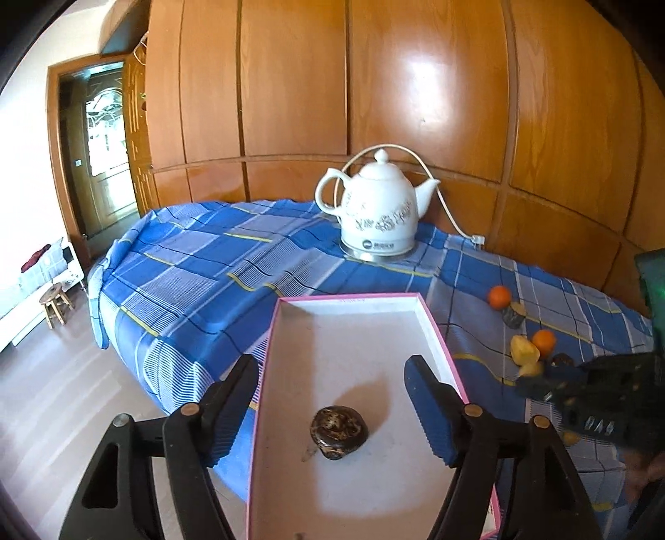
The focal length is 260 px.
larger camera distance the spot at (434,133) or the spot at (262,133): spot at (262,133)
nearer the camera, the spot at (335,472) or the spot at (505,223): spot at (335,472)
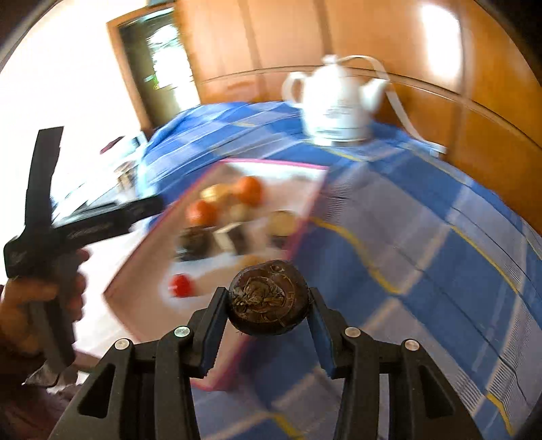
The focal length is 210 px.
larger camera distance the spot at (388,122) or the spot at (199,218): spot at (388,122)
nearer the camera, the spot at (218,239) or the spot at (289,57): spot at (218,239)
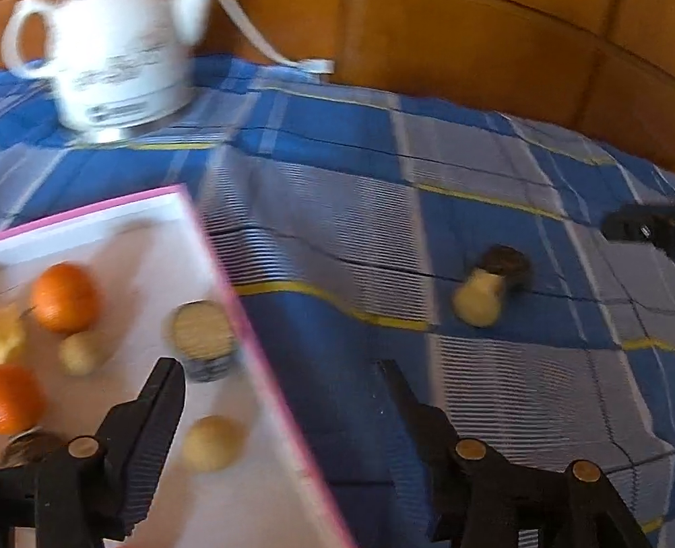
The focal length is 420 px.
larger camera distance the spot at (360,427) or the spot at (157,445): spot at (360,427)
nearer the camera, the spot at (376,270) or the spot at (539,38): spot at (376,270)
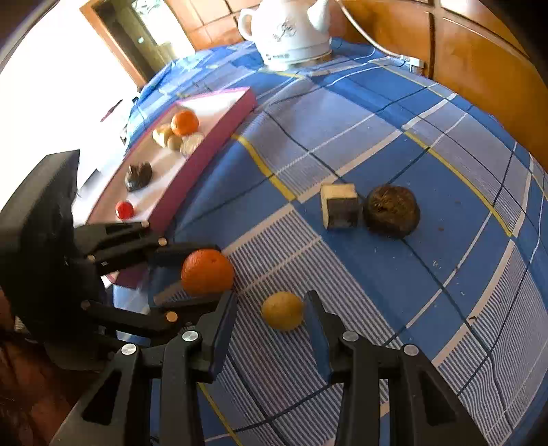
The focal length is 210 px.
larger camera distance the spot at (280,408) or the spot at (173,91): spot at (173,91)
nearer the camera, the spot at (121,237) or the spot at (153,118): spot at (121,237)
